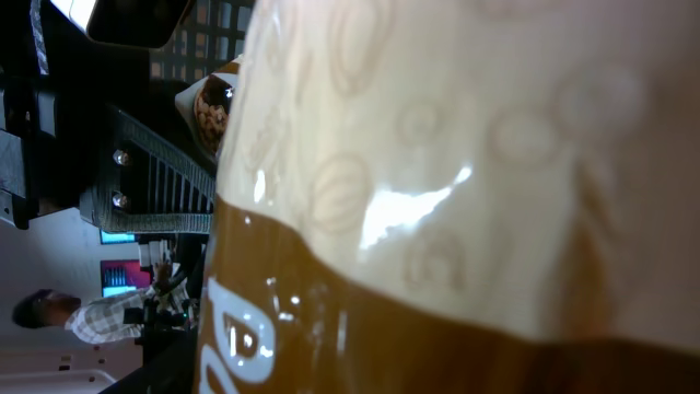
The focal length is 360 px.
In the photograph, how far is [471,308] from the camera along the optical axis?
0.06 metres

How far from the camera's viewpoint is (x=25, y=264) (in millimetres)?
2187

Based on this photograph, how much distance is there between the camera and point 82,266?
2.28 meters
